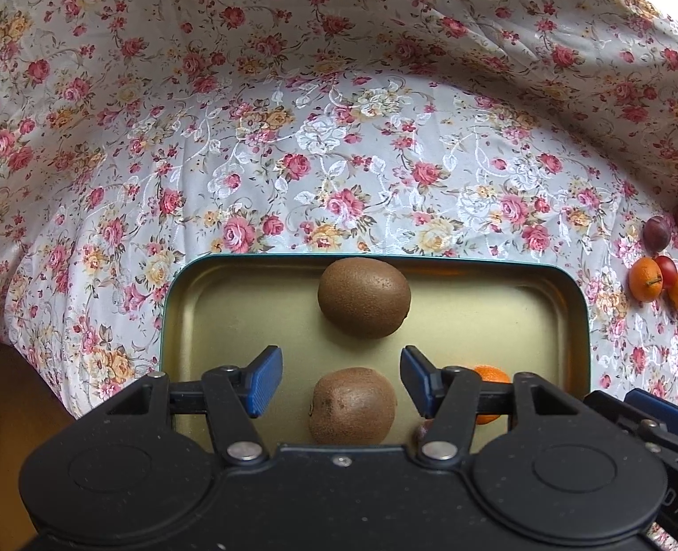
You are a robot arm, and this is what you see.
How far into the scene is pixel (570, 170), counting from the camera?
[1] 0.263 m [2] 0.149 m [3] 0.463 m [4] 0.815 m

[1] 0.263 m

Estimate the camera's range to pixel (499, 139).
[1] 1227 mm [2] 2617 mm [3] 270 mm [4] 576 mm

[3] 270 mm

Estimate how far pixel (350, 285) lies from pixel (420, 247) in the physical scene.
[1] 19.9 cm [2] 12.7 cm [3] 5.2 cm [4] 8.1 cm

[4] 8.1 cm

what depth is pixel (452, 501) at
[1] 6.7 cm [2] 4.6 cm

[2] 4.6 cm

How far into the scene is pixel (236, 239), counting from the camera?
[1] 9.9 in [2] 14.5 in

[1] 9.9 in

